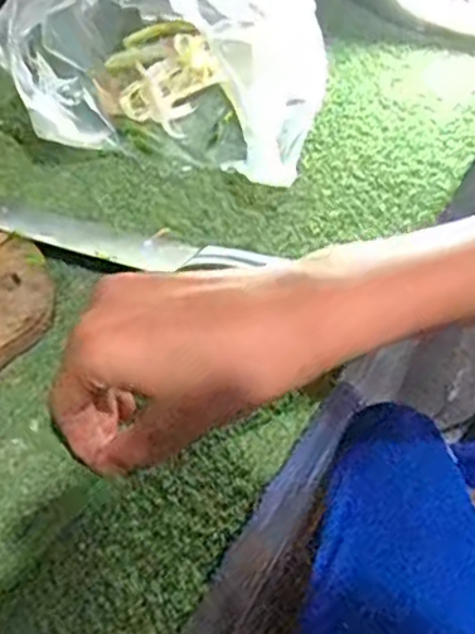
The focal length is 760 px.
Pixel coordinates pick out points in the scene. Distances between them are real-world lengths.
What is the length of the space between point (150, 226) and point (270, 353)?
189mm

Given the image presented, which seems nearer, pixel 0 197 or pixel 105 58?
pixel 0 197

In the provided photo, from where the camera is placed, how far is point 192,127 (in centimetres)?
49.8

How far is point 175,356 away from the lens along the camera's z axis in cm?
29.8

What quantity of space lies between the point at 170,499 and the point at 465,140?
31.5 cm

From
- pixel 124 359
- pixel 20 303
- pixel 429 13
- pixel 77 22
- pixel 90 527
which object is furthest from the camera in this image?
pixel 429 13

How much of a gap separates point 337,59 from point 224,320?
326 millimetres

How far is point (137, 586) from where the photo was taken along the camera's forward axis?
33.5 cm

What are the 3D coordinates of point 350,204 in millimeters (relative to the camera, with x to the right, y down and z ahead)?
(71, -71, 469)

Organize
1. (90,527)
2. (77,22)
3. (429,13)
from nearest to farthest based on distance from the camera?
(90,527), (77,22), (429,13)

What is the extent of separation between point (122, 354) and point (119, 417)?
6.9 centimetres

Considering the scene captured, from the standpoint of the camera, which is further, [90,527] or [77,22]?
[77,22]

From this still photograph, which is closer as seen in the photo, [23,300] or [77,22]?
[23,300]

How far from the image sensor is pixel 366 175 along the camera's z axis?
1.584 feet

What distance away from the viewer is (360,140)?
0.50 m

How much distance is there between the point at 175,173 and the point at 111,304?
0.19 metres

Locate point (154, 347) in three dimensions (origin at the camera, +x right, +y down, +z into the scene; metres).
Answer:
(-0.032, 0.012, 0.299)

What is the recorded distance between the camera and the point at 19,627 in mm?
326

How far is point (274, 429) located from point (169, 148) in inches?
8.20

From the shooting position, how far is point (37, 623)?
32.6 centimetres

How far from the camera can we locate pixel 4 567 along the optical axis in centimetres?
34.0

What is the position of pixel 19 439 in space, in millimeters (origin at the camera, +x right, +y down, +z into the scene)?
(-104, 58, 373)

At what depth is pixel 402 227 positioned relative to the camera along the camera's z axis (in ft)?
1.52
